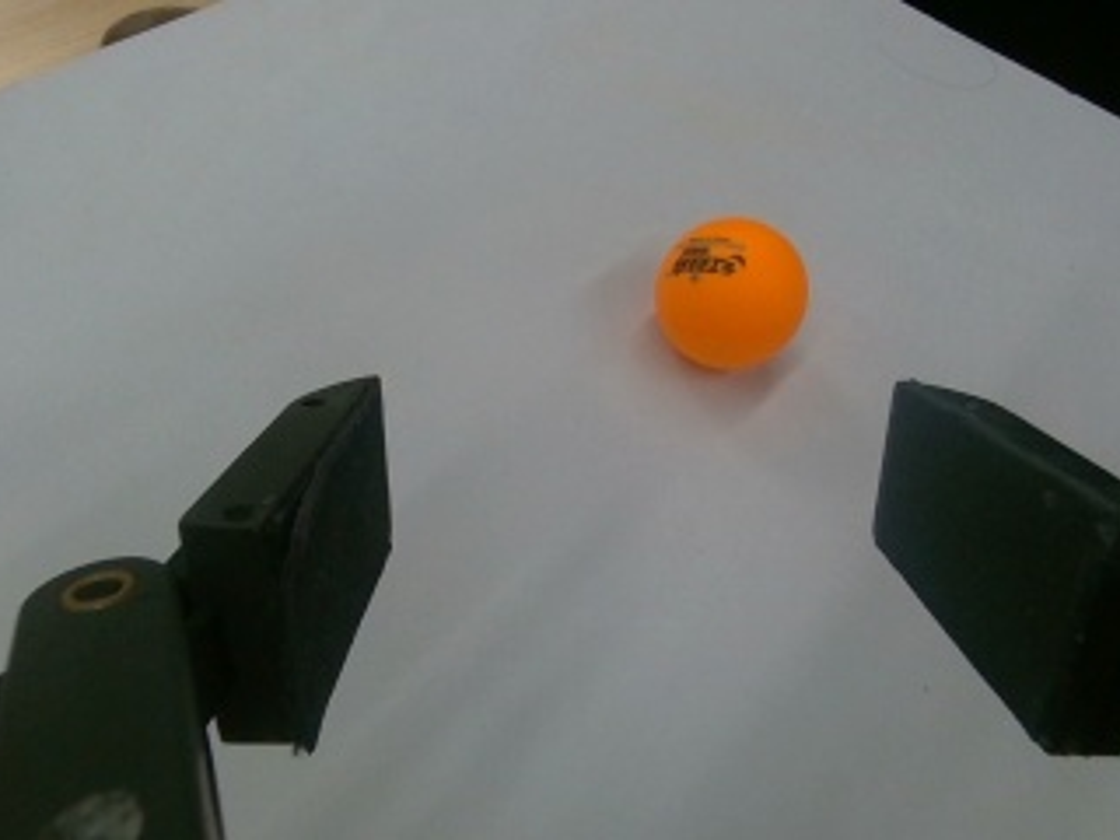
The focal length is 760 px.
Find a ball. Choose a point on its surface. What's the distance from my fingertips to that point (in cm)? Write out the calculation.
Where the fingertips would meet: pixel (624, 433), depth: about 11.2 cm
Ball: pixel (733, 288), depth: about 18.7 cm
Forward = object depth - fingertip depth = 18.7 - 11.2 = 7.5 cm
Right of the fingertips: about 3.4 cm
Down from the fingertips: about -3.4 cm
Distance = sqrt(forward^2 + right^2 + down^2) = sqrt(7.5^2 + 3.4^2 + (-3.4)^2) = 8.9 cm
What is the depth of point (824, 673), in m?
0.175
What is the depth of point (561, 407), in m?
0.202
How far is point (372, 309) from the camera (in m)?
0.210
